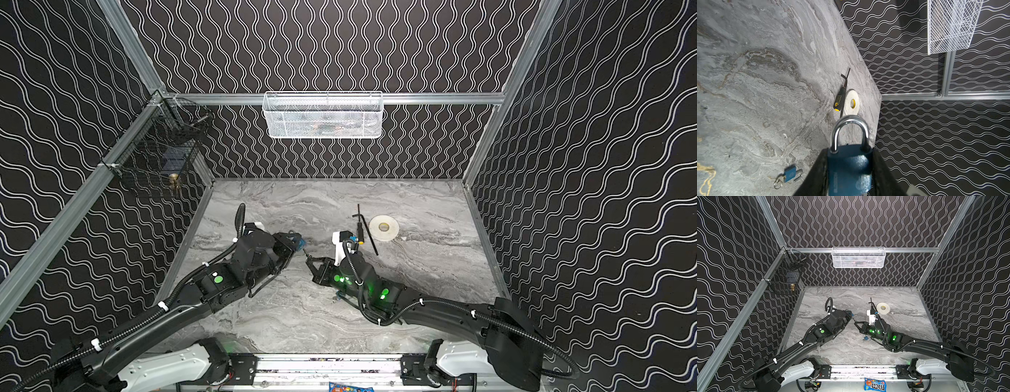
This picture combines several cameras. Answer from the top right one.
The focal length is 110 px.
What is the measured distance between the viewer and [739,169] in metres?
0.20

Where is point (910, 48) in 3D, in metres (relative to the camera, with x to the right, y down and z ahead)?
(0.301, -0.203, 0.549)

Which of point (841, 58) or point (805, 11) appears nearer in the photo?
point (805, 11)

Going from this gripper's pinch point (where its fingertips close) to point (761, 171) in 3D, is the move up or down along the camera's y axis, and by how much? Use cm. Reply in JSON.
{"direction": "down", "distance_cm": 10.2}

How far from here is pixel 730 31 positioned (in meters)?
0.20

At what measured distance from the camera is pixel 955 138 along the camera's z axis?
569 mm

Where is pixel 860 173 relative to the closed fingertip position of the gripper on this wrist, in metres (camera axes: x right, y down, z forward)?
(0.008, 0.007, -0.011)

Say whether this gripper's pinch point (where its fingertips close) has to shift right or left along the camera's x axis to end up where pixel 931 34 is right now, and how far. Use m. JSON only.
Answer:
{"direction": "right", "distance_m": 0.258}

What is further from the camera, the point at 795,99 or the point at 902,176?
the point at 902,176

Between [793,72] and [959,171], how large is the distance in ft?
2.57

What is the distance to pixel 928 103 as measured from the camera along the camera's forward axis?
74.0cm

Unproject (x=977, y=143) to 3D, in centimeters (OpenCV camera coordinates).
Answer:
(60.0, 23.2, 52.0)

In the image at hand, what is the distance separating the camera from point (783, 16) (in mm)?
273

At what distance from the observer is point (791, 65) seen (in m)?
0.28

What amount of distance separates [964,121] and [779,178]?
84.9 centimetres

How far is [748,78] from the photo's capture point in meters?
0.21

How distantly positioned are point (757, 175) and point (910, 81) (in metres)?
0.80

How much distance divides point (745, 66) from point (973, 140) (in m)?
0.90

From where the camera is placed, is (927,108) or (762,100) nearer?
(762,100)

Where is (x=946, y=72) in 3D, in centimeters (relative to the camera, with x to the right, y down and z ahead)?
(48.3, -9.2, 54.8)

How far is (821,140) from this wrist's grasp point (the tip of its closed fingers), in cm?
29.4

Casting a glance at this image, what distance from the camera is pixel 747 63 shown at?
21.2cm

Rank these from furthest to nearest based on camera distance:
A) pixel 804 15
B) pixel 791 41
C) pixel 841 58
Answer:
pixel 841 58, pixel 804 15, pixel 791 41

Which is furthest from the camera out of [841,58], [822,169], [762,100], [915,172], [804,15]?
[915,172]

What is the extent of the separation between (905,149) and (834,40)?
0.69 meters

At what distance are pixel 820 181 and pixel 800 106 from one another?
26.3cm

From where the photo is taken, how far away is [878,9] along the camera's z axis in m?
0.46
